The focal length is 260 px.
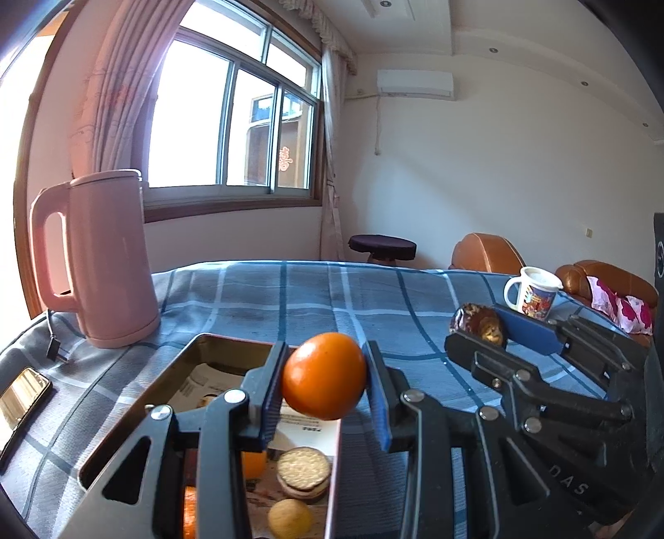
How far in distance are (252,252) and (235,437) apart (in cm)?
163.2

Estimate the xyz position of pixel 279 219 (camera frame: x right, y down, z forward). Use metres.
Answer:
(-0.330, -0.481, 1.821)

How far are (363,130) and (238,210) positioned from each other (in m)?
1.699

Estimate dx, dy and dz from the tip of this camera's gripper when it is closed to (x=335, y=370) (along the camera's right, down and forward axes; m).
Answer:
(0.004, -0.003, -0.040)

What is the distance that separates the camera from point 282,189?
1894 mm

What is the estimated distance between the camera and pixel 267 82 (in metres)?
1.386

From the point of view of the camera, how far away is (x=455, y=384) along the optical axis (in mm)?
243

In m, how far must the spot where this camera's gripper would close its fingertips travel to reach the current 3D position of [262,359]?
0.128

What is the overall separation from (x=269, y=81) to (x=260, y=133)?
17.21 inches

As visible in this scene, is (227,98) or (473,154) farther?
(473,154)

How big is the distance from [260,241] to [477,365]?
1673 mm

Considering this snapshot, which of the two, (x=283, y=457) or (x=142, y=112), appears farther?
(x=142, y=112)

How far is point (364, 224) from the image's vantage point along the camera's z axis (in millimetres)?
2560

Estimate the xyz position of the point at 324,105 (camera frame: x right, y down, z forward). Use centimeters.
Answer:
(-0.2, -168.0, 196.7)

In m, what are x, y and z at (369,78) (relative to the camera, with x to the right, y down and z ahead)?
(0.485, -2.195, 2.019)

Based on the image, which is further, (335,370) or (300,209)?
(300,209)

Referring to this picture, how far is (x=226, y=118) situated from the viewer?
1176 millimetres

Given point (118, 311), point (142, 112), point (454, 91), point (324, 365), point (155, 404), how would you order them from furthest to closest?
point (454, 91), point (142, 112), point (118, 311), point (155, 404), point (324, 365)

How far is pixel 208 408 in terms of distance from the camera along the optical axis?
0.224 ft

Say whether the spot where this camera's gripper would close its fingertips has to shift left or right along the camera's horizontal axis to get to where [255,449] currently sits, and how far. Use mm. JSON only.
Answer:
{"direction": "left", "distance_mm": 21}

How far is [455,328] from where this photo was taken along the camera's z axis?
12.5 cm

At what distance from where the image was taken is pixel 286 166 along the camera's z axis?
1.969m

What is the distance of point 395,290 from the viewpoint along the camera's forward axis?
0.423m

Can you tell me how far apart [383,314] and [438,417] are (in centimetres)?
31.8

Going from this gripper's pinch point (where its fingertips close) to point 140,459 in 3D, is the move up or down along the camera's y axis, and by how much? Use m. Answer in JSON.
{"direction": "down", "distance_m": 0.017}

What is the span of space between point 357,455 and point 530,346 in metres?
0.146

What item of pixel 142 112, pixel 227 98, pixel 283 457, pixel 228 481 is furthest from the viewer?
pixel 227 98
